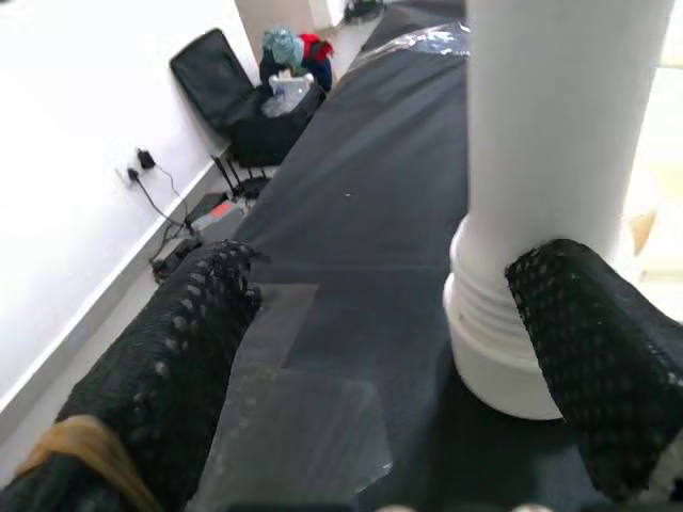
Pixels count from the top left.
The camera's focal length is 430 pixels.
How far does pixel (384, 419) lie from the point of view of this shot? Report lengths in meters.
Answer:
The camera is 0.140 m from pixel (384, 419).
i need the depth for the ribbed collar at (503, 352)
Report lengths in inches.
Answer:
Estimated at 4.4 in.
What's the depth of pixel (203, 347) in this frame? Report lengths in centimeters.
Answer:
7.1 cm, roughly.
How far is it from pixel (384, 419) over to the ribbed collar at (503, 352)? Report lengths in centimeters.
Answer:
They're about 4.8 cm apart.
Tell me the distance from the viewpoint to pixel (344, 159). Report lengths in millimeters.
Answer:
I'd estimate 276 mm.
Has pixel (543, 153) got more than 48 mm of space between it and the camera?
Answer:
Yes.
